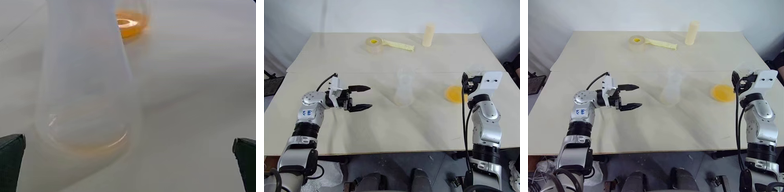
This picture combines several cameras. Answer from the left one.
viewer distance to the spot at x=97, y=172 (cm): 22.0
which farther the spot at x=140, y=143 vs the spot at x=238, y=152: spot at x=140, y=143
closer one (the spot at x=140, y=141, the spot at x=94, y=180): spot at x=94, y=180
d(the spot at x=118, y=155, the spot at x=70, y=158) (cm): 3.7
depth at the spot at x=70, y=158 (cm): 22.9
